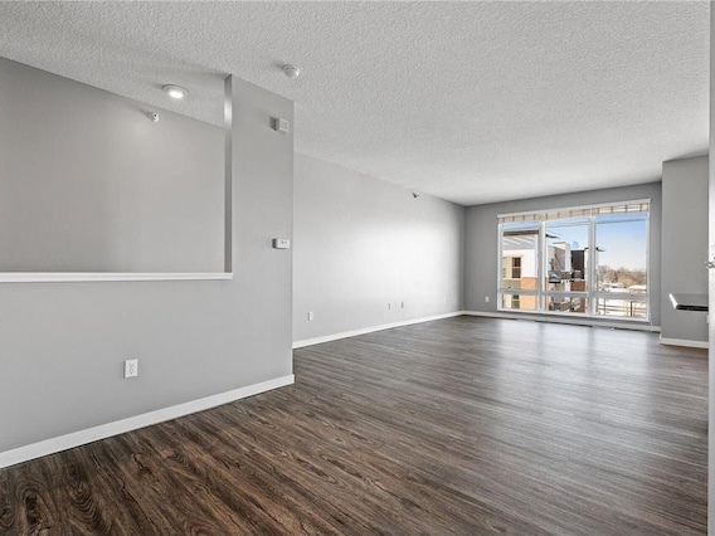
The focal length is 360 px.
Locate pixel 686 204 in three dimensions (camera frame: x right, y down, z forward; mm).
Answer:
(4750, -917, 5227)

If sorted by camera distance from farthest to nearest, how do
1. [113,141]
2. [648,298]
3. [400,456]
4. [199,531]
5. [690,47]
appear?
[648,298] > [113,141] > [690,47] > [400,456] > [199,531]

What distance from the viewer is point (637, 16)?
2218 millimetres

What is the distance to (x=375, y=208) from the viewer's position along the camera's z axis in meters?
6.33

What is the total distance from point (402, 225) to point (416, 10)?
488 centimetres

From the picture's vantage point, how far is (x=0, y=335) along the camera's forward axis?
1.97m

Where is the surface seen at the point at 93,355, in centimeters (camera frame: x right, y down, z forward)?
(-169, 56, 228)

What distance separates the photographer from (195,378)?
274 centimetres

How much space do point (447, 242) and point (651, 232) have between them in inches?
145

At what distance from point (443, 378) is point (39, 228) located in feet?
12.0

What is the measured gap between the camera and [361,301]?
6009 mm

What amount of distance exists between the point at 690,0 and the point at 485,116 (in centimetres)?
174

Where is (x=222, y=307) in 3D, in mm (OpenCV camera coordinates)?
(-1096, 321, 2893)

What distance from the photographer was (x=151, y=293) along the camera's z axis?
8.32 ft

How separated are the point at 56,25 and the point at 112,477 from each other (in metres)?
2.76

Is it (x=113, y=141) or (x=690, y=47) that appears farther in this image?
(x=113, y=141)

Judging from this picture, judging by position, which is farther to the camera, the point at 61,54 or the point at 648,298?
the point at 648,298

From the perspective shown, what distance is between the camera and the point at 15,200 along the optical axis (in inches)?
104

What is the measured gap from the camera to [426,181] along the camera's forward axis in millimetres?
6588

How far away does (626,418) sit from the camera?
2571 mm

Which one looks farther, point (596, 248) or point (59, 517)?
point (596, 248)

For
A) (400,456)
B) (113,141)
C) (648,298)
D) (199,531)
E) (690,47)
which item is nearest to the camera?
(199,531)

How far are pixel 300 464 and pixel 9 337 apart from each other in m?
1.79
